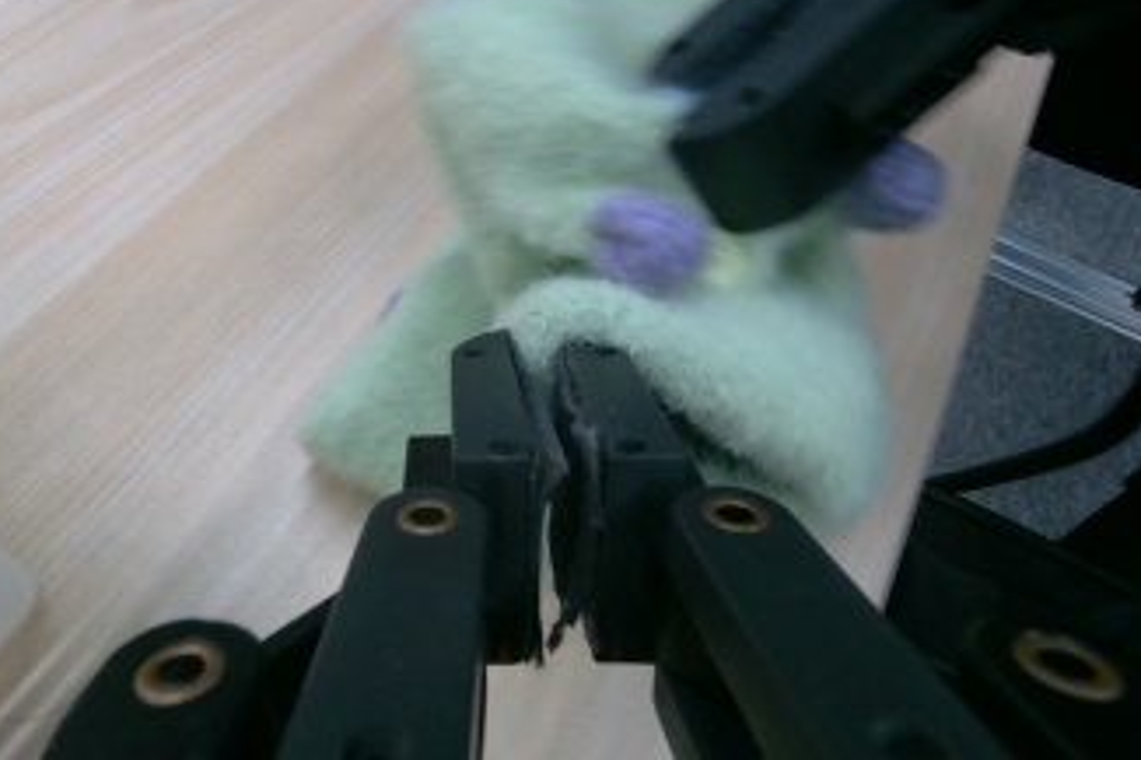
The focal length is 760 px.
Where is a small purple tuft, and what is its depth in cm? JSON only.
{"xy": [649, 253], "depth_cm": 9.7}
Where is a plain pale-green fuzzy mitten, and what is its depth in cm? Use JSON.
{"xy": [589, 257], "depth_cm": 10.1}
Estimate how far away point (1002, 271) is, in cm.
100.9
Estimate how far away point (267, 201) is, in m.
0.199
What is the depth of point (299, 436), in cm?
16.5
